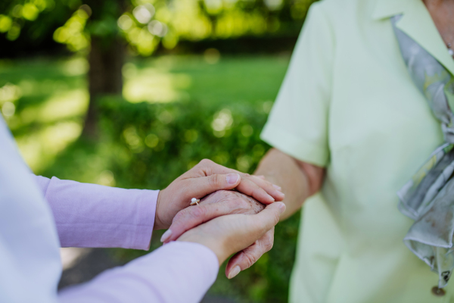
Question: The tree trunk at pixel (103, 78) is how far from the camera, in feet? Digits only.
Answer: 14.2

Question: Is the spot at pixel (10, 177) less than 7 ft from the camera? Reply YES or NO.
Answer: YES

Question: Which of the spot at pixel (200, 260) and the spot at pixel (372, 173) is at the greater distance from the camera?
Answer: spot at pixel (372, 173)

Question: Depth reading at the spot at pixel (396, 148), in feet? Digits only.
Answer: 4.3

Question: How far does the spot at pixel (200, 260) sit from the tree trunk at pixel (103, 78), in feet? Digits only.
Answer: 11.9

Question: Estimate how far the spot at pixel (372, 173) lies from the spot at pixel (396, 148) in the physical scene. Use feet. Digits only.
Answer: 0.3

